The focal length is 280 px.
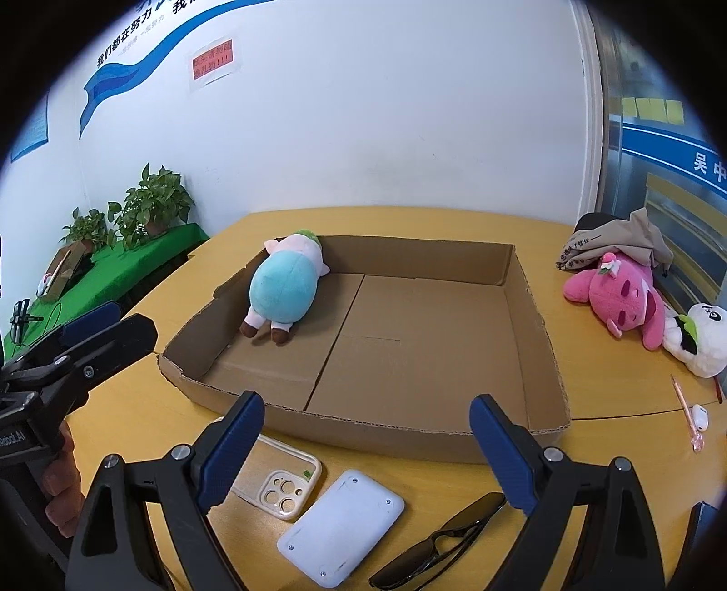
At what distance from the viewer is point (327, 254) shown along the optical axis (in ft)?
1.696

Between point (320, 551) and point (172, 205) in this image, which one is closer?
point (320, 551)

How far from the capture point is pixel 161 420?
0.289 metres

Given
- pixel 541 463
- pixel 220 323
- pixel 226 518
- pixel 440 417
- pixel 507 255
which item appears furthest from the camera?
pixel 507 255

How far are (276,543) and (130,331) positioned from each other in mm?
224

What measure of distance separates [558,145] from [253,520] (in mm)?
1164

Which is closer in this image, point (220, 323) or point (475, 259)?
point (220, 323)

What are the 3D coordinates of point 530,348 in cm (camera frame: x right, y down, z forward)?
(20.1, 4.0, 29.7)

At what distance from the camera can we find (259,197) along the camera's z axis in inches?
40.32

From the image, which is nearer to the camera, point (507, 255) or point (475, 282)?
point (507, 255)

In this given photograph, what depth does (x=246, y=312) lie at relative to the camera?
439mm

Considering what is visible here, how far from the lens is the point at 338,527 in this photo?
18.1 centimetres

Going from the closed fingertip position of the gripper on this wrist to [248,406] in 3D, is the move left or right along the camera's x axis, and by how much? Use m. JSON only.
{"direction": "left", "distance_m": 0.046}

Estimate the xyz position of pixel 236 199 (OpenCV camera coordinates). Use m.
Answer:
(-0.565, -0.505, 1.051)

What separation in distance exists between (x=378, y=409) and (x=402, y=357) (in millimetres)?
86

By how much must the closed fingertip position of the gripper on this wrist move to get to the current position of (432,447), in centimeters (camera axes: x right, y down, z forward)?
(5.5, 7.4, 8.3)

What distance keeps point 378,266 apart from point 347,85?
700 mm

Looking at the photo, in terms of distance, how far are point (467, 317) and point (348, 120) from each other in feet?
2.572

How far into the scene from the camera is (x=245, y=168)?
3.115 ft

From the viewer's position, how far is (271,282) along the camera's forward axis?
35.3 centimetres

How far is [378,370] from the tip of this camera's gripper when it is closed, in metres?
0.218

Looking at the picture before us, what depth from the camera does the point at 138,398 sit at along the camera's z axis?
0.318 metres

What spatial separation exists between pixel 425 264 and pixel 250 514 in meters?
0.456

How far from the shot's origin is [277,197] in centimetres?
101.1

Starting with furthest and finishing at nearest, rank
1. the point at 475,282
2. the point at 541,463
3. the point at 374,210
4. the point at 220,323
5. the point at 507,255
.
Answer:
the point at 374,210 > the point at 475,282 > the point at 507,255 > the point at 220,323 > the point at 541,463

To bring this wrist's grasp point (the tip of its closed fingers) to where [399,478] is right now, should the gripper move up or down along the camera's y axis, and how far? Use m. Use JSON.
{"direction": "down", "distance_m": 0.120}

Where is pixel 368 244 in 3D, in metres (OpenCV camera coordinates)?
(0.005, -0.126, 0.486)
